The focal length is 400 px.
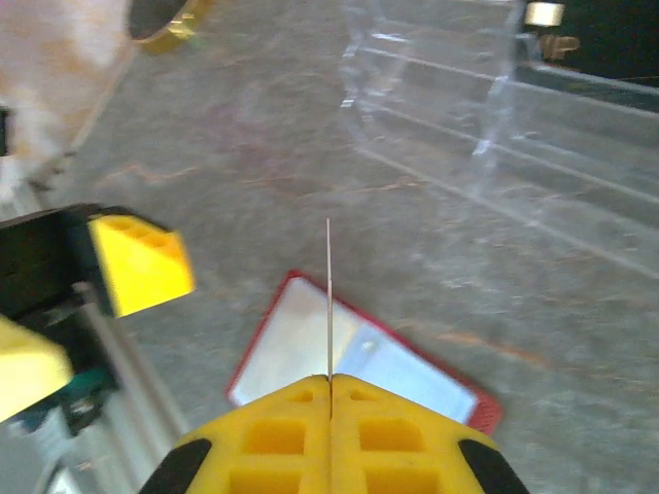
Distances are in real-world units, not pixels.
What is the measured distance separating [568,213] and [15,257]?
28.0 cm

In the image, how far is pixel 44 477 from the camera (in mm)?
376

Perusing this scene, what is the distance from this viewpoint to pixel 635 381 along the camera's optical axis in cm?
18.1

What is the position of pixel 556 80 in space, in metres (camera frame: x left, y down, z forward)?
(-0.103, -0.075, 0.184)

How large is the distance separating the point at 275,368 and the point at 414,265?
115mm

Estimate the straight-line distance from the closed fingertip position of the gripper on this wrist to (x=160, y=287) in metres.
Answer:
0.15

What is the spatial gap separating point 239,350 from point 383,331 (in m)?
0.12

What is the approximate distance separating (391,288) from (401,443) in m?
0.18

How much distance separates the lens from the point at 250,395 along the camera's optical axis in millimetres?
272

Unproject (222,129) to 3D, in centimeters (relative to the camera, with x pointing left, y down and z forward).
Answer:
(10.5, -10.8, 38.0)

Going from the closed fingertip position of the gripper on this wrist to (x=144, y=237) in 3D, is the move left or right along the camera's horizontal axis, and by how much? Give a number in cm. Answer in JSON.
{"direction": "left", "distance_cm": 9.9}

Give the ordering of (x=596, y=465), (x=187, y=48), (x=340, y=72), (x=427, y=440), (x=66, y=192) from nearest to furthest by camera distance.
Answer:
1. (x=427, y=440)
2. (x=596, y=465)
3. (x=340, y=72)
4. (x=187, y=48)
5. (x=66, y=192)

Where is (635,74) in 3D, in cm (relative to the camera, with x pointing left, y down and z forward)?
(-11.8, -6.6, 15.6)

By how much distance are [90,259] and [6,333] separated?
0.09 metres

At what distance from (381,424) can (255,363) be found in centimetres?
22.0

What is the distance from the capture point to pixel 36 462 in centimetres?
39.1

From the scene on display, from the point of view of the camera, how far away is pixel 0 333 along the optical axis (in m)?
0.13

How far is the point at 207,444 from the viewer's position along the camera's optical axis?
0.205ft

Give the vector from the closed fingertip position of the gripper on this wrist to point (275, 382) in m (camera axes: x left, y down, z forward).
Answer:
(0.039, 0.056, 0.172)

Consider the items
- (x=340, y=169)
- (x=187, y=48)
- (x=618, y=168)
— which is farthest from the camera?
(x=187, y=48)

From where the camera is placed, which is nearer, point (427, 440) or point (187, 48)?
point (427, 440)

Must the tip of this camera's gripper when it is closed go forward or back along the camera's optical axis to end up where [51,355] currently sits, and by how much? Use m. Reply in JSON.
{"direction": "forward", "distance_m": 0.040}

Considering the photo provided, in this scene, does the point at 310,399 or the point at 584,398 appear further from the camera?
the point at 584,398

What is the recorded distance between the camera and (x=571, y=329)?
198 millimetres

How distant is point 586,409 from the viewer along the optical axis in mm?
187

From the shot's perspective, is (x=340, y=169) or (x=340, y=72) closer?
(x=340, y=169)

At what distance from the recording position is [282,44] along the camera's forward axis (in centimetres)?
36.8
